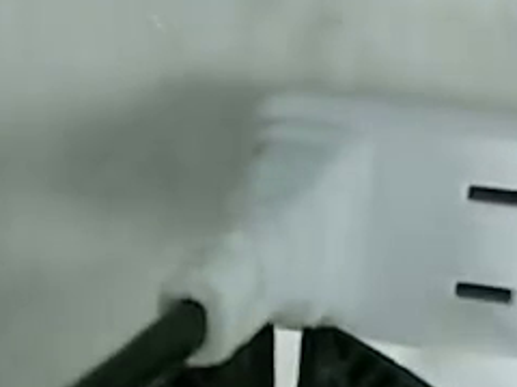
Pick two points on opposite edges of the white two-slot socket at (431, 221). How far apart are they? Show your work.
Real size ≈ 3.3 cm
Opposite edges: (431, 104), (433, 347)
Size in the image = √((433 - 431)² + (347 - 104)²) = 243 px
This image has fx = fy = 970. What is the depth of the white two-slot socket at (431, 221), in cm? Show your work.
Depth = focal length · real size / size in the image = 970 · 3.3 / 243 = 13.2 cm
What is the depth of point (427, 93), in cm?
13.3
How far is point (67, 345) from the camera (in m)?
0.140
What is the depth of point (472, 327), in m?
0.132
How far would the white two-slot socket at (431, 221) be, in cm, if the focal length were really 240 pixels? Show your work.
Depth = focal length · real size / size in the image = 240 · 3.3 / 243 = 3.3 cm
